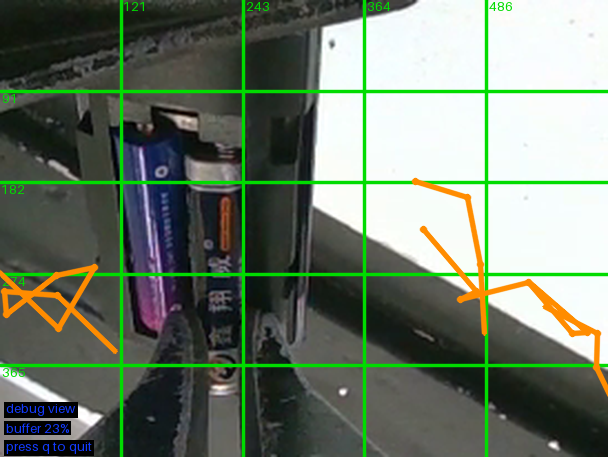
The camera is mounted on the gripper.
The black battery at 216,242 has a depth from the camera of 0.137 m.
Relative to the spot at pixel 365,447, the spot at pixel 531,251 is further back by 0.251 m.
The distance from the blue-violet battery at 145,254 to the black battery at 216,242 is 0.013 m.
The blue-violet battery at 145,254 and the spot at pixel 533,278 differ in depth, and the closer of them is the blue-violet battery at 145,254.
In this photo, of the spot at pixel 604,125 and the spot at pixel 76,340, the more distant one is the spot at pixel 76,340.
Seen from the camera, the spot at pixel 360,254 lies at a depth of 0.357 m.
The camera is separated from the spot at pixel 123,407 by 0.099 m.
